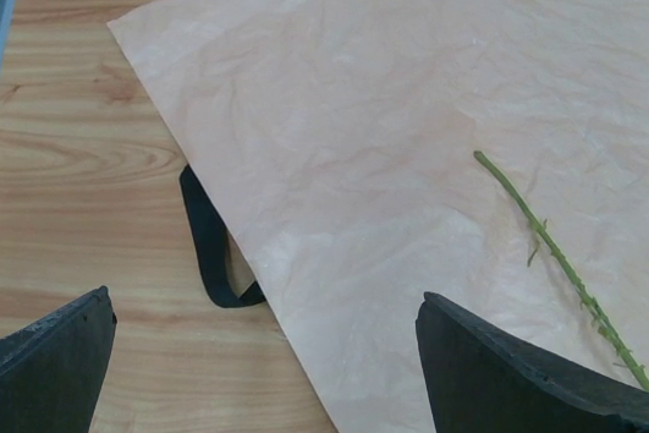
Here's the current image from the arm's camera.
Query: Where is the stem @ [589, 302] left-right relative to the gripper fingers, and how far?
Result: 212 mm to the right
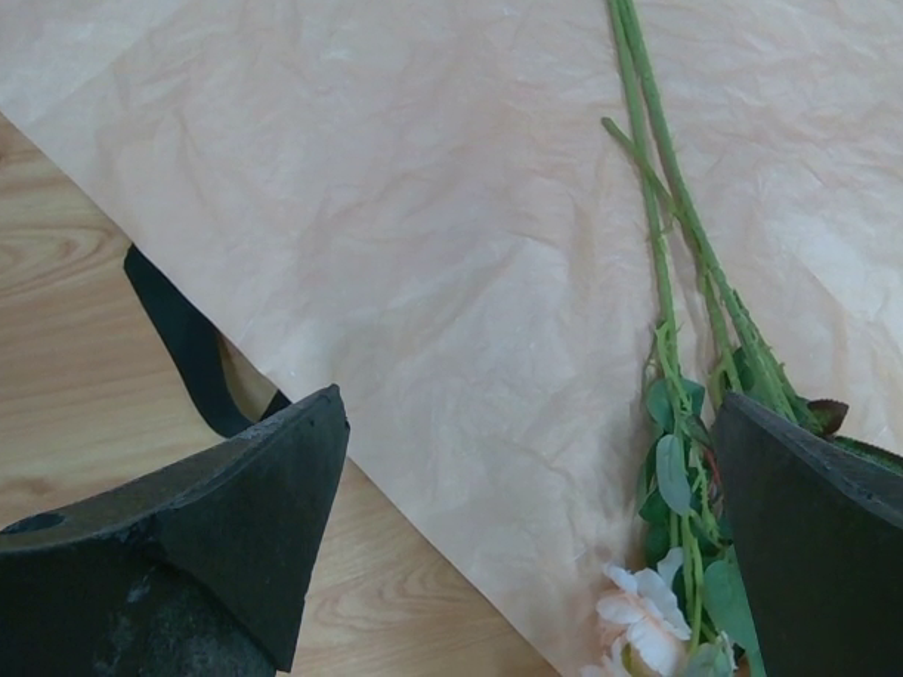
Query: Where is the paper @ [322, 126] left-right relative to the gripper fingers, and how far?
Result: 112 mm to the left
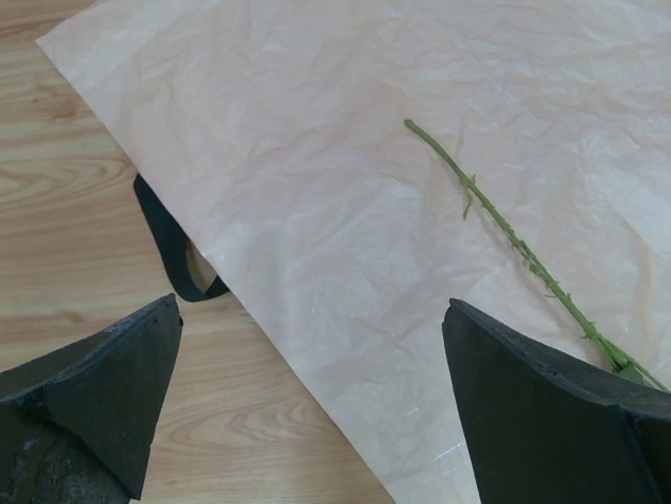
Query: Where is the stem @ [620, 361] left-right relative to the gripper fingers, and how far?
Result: 209 mm to the right
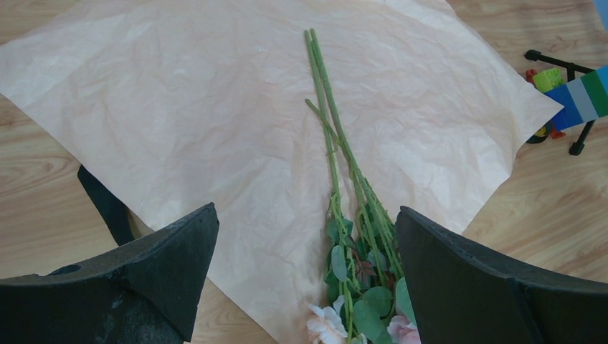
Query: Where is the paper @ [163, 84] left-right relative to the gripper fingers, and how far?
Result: 165 mm to the left
